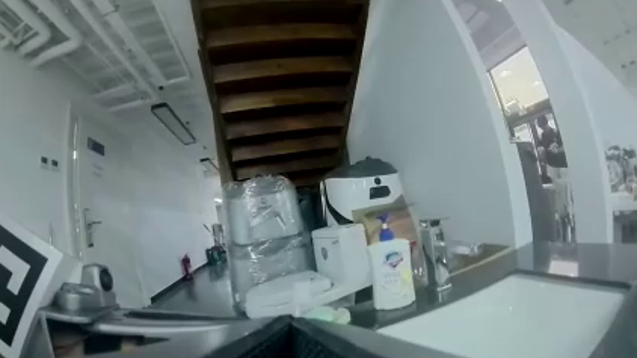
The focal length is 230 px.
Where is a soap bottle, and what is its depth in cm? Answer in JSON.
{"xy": [393, 289], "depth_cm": 43.9}
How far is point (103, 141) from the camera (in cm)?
183.5
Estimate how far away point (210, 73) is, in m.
1.51
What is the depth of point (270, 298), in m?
1.01
